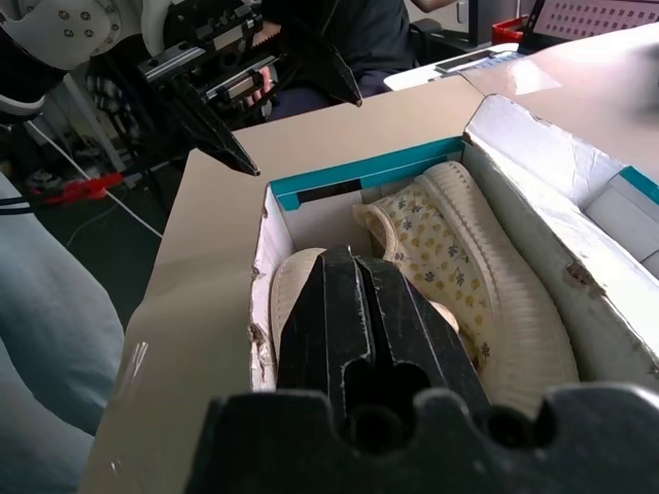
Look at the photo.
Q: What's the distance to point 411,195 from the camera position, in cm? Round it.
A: 25 cm.
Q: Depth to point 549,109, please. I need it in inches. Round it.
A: 19 in.
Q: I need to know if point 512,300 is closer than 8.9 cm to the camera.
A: No.
